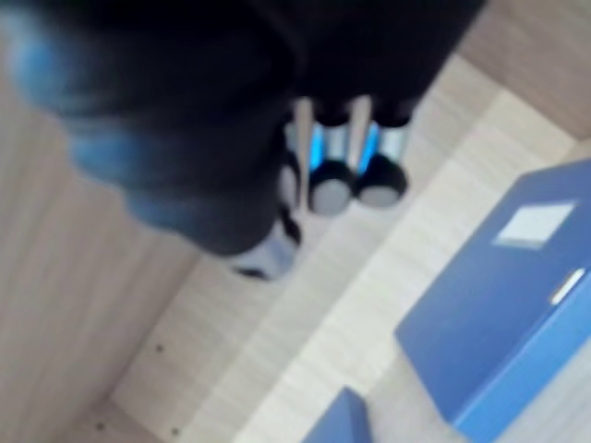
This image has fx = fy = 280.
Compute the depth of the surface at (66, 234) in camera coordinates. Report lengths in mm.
roughly 192 mm
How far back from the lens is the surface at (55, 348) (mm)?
roughly 261 mm
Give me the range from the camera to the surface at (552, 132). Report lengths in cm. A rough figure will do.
roughly 40 cm
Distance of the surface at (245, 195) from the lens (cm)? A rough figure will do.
roughly 7 cm
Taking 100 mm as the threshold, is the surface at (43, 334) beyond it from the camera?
yes
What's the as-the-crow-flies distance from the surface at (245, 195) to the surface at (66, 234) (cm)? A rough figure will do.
roughly 19 cm
